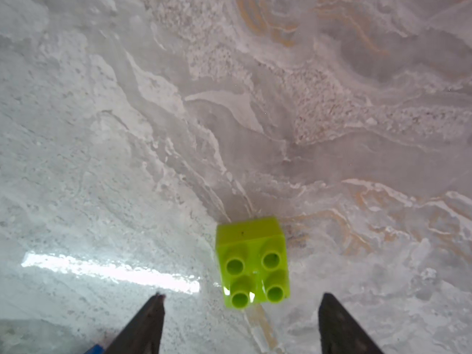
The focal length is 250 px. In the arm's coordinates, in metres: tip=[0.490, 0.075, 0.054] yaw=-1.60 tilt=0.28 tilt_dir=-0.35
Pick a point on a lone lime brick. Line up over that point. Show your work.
Lone lime brick: at (251, 257)
Spot straight below the gripper: (236, 283)
Gap right in the image ≈ 0.008 m
Gap up in the image ≈ 0.010 m
Image right, in the arm's axes = (cos(yaw), sin(yaw)) = (cos(-1.60), sin(-1.60)) = (-0.029, -1.000)
Image up, in the arm's axes = (-sin(yaw), cos(yaw)) = (1.000, -0.029)
Move = gap right × image right + gap up × image up = 0.008 × (-0.029, -1.000) + 0.010 × (1.000, -0.029) = (0.010, -0.008) m
Goal = tip + move = (0.490, 0.075) + (0.010, -0.008) = (0.500, 0.067) m
Distance to move = √(0.010² + (-0.008)²) = 0.013 m
Already lined up (within 0.02 m)? 0.013 < 0.02, so yes
